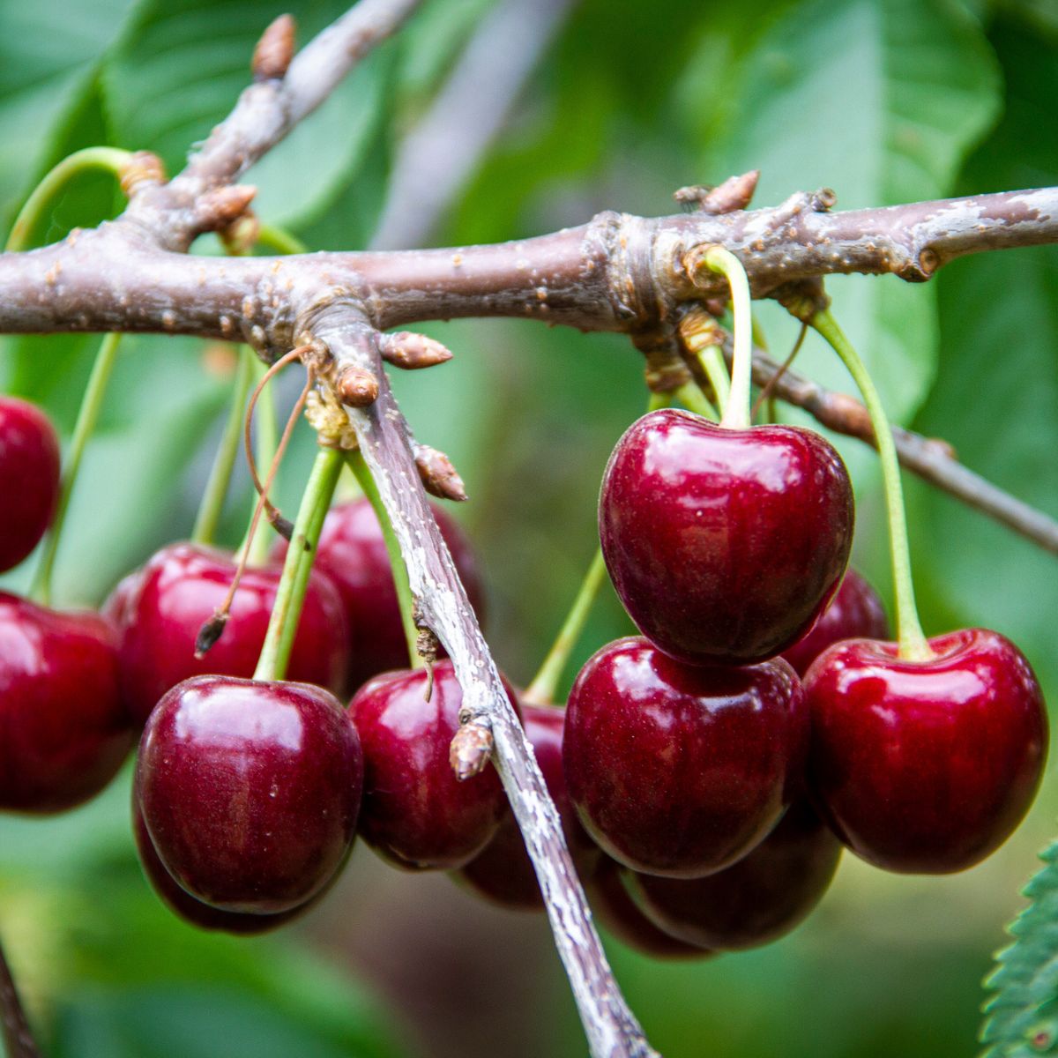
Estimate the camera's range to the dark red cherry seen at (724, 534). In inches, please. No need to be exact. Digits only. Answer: 7
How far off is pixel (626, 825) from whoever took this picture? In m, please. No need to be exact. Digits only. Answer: 0.19
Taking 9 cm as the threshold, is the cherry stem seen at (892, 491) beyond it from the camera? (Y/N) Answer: Y
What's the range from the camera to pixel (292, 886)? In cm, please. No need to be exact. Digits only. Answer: 19
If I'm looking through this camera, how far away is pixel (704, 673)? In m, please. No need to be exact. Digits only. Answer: 0.18
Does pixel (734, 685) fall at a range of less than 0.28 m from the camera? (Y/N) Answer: Y
